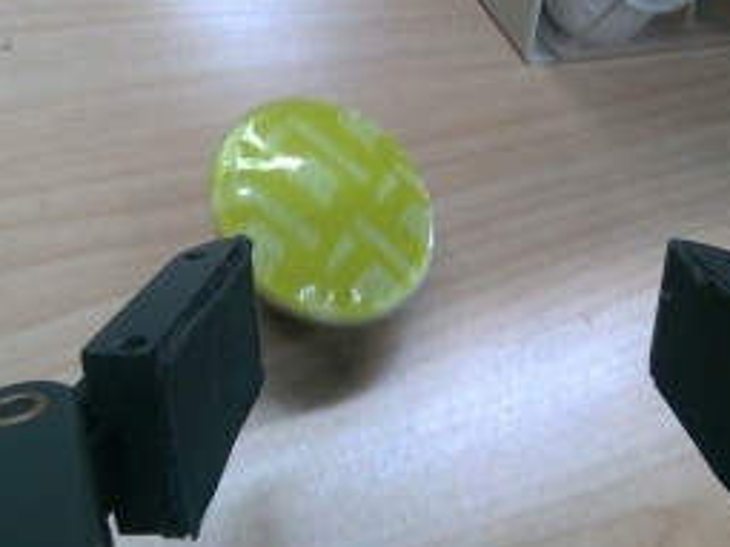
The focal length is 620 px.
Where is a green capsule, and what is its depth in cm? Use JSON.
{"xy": [324, 213], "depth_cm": 13.4}
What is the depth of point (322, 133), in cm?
14.0
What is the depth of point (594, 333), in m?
0.170
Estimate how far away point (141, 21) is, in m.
0.217
